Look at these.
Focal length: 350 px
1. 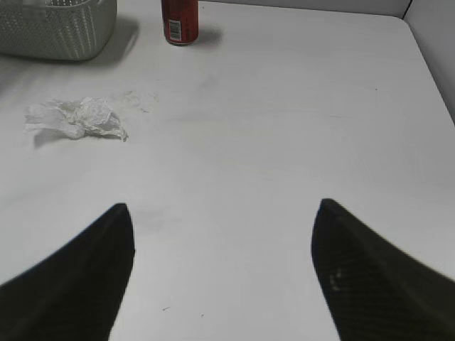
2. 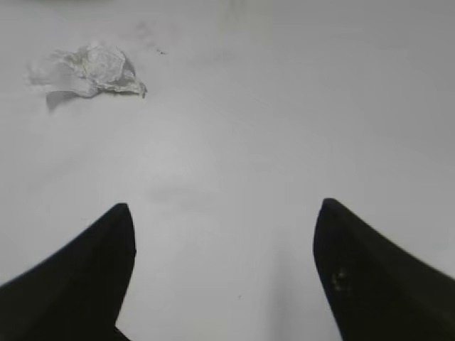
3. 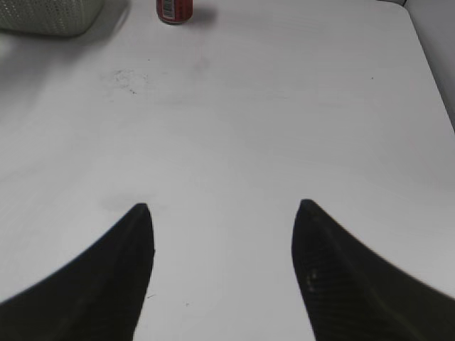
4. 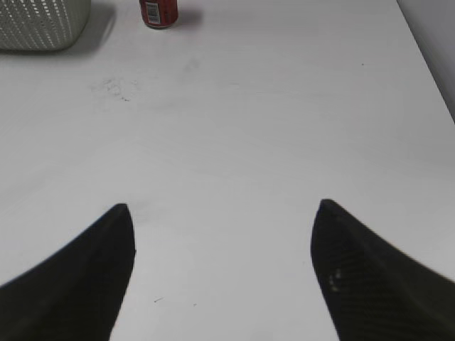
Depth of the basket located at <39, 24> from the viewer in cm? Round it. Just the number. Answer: 44
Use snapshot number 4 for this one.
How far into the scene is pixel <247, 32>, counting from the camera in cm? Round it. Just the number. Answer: 52
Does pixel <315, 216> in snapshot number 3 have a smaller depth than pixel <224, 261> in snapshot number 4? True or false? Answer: True
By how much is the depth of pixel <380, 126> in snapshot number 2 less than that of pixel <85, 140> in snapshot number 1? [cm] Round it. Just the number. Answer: 8
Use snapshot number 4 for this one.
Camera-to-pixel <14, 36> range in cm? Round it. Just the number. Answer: 45
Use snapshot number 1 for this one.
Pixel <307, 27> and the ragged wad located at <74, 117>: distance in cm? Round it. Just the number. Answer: 39
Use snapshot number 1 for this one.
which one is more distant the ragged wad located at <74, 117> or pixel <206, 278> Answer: ragged wad located at <74, 117>
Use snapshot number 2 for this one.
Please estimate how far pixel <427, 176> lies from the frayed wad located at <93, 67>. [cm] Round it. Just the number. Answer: 34
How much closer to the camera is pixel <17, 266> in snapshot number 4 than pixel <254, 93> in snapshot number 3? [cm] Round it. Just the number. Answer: 14
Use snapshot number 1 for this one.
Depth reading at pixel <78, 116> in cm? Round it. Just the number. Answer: 42
